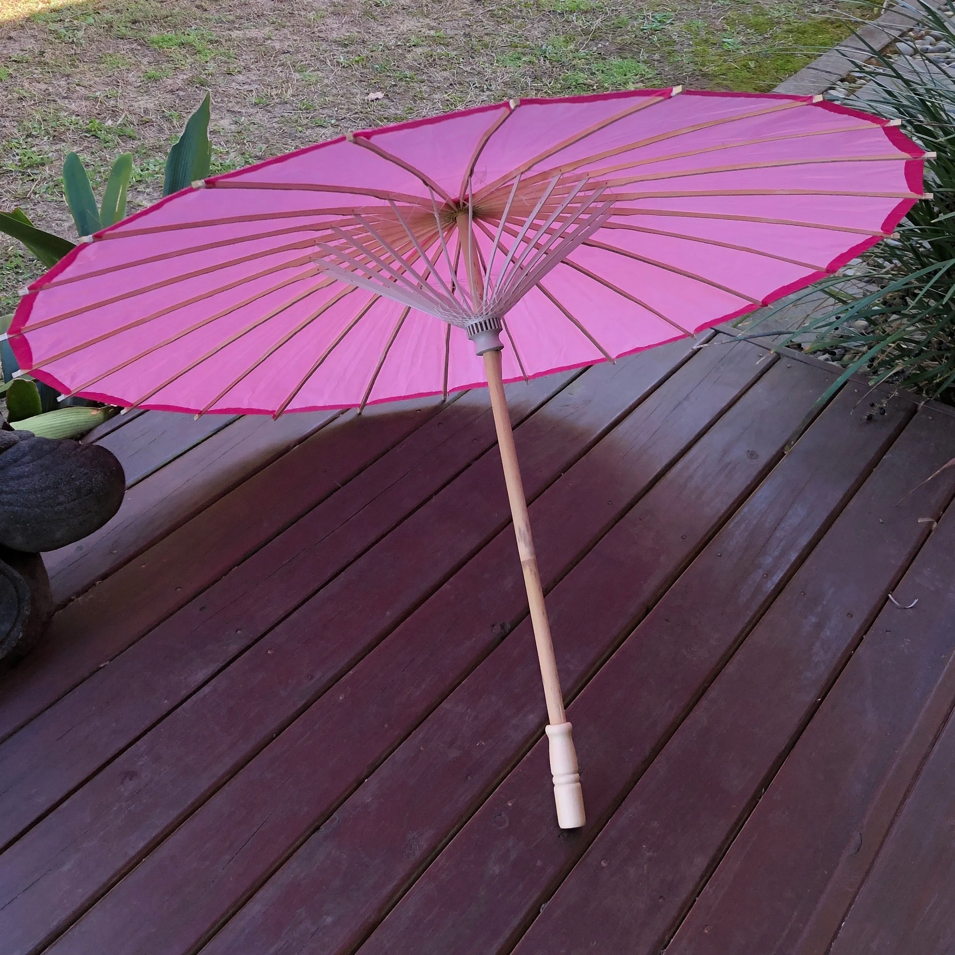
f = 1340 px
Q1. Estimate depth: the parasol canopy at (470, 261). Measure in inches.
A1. Maybe 43.5 inches.

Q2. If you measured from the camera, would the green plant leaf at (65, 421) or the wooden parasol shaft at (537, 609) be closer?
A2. The nearer one is the wooden parasol shaft.

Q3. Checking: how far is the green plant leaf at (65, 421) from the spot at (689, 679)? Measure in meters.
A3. Approximately 0.723 meters.

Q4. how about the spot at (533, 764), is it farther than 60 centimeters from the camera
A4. Yes

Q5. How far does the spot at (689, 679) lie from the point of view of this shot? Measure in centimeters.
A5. 122.7 centimeters from the camera.

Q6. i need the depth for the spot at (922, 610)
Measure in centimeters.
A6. 126.4 centimeters or so.

